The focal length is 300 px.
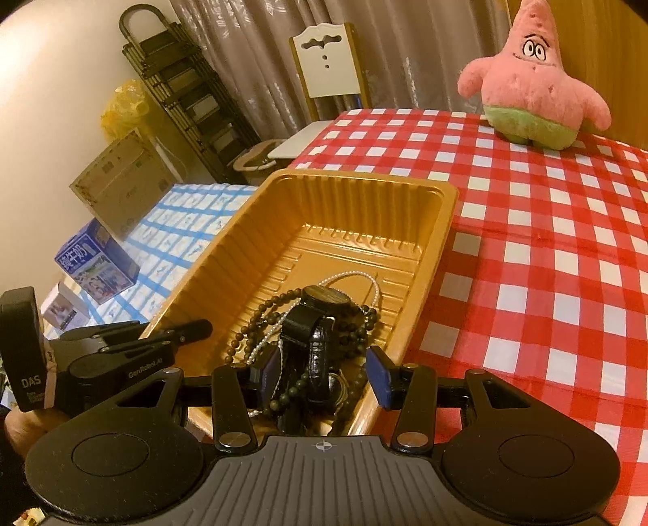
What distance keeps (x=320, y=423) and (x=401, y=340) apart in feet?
0.30

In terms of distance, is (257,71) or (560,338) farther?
(257,71)

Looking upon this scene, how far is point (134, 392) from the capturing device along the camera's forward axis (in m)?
0.07

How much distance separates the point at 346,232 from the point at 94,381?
0.934 feet

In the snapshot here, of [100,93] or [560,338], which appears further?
[100,93]

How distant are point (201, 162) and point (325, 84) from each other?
0.98 metres

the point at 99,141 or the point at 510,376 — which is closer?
the point at 510,376

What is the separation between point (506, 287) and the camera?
0.24 meters

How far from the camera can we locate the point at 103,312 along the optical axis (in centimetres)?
92.7

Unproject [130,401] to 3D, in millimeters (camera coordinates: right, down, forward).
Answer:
(-54, 34, 67)

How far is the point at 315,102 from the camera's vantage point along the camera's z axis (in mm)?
1445

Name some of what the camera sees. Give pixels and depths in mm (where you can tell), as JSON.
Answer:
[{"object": "white pearl strand", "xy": [377, 293]}, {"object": "black watch", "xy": [320, 320], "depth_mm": 224}, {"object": "orange plastic tray", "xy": [364, 195], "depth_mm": 293}, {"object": "pink star plush", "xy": [531, 88], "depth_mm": 263}]

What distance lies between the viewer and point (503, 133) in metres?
0.37

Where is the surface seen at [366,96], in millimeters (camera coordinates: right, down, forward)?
(207, -874, 1252)

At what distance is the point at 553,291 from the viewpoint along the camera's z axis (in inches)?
8.42

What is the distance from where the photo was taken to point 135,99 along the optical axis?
1251 mm

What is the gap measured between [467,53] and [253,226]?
125.9 centimetres

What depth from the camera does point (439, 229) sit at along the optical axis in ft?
0.72
